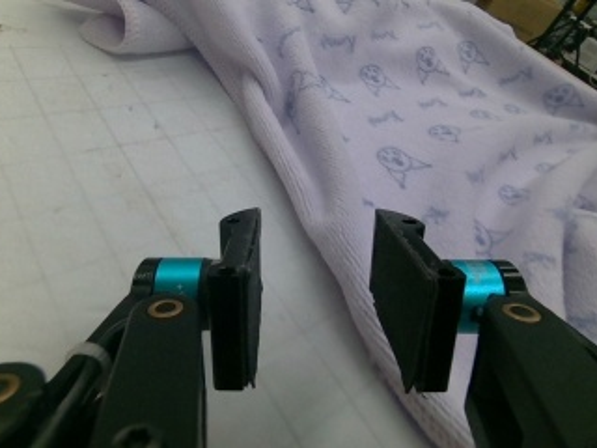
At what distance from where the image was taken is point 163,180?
0.485ft

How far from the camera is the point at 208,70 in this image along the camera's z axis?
208 mm

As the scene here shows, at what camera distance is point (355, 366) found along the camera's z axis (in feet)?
0.412

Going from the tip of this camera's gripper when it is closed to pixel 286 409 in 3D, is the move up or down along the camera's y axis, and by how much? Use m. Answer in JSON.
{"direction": "down", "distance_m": 0.043}

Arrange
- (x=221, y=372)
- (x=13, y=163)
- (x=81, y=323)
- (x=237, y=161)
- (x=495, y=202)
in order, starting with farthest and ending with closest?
(x=495, y=202), (x=237, y=161), (x=13, y=163), (x=81, y=323), (x=221, y=372)

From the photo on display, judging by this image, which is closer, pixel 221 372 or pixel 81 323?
pixel 221 372

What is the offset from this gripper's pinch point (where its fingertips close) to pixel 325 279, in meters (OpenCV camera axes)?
(0.005, 0.012, 0.028)

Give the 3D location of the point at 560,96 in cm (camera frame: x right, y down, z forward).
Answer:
(20.3, -10.0, 32.3)

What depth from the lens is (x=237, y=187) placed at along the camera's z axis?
15.9 centimetres

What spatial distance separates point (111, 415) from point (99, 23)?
20.7cm

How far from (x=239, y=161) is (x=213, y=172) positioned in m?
0.014

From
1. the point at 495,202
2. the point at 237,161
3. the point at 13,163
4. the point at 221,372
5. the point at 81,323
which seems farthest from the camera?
the point at 495,202

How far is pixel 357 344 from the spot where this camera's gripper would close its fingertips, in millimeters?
39

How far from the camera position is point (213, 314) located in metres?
0.071

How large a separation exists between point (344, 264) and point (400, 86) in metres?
0.175

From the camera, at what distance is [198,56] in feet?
0.700

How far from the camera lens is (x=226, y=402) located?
4.15 inches

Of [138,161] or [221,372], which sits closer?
[221,372]

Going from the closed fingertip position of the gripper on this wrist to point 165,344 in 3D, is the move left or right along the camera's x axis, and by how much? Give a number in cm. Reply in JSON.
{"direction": "left", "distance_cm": 2.4}

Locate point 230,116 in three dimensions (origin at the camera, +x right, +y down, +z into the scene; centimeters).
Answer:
(-3.2, -5.0, 18.8)

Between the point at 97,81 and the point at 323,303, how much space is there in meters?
0.137

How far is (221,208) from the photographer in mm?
149

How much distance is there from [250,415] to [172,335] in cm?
5.6

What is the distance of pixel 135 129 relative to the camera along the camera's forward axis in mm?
161

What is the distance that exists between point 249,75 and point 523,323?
161 millimetres

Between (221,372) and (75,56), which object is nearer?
(221,372)

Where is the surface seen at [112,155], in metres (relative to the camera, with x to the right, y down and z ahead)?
(-0.070, -0.025, 0.148)
